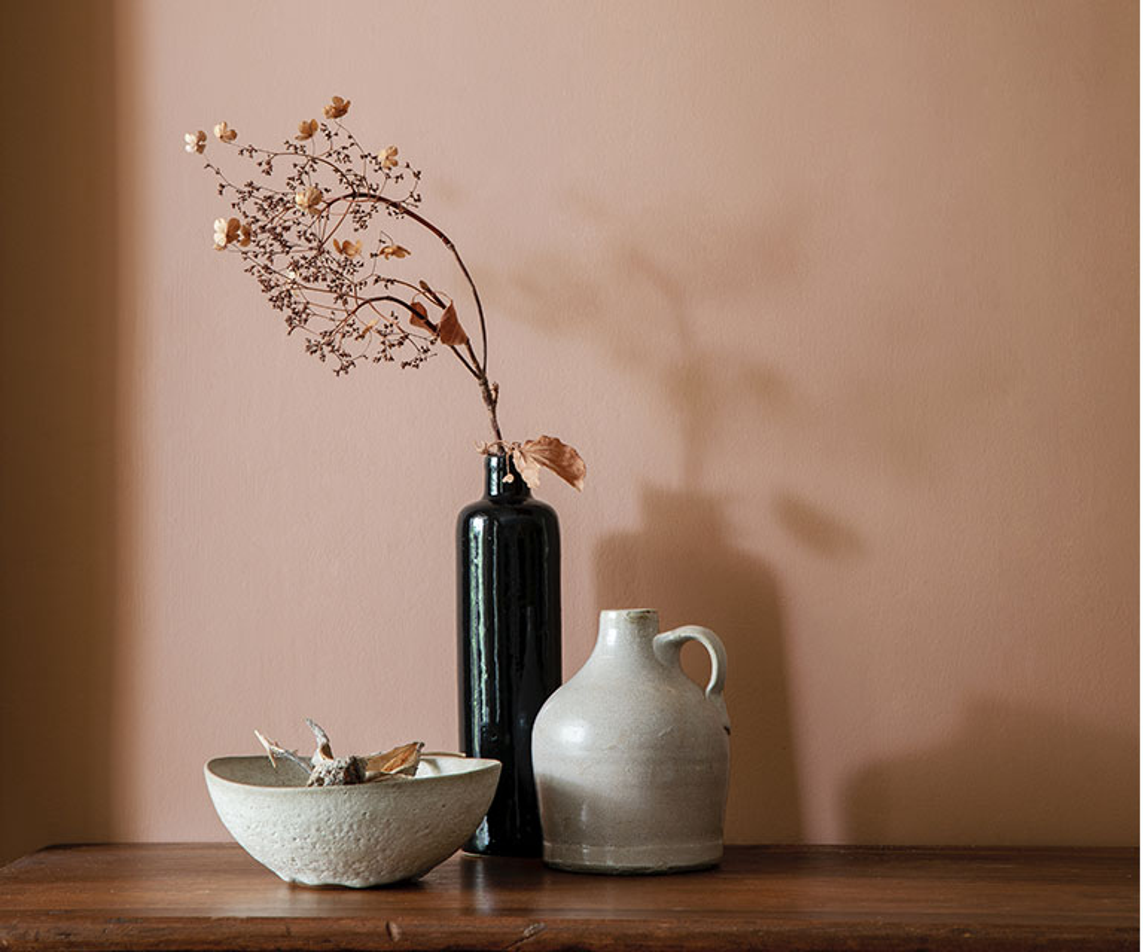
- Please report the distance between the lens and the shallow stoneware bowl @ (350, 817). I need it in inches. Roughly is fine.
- roughly 52 inches
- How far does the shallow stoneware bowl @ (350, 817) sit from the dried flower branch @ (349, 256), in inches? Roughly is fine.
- roughly 17 inches
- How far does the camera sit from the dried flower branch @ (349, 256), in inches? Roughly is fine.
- roughly 59 inches
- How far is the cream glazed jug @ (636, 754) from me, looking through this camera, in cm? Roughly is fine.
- roughly 138 centimetres
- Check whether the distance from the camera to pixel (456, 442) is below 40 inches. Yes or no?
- no
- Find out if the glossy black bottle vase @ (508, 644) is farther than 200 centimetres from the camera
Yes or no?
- no
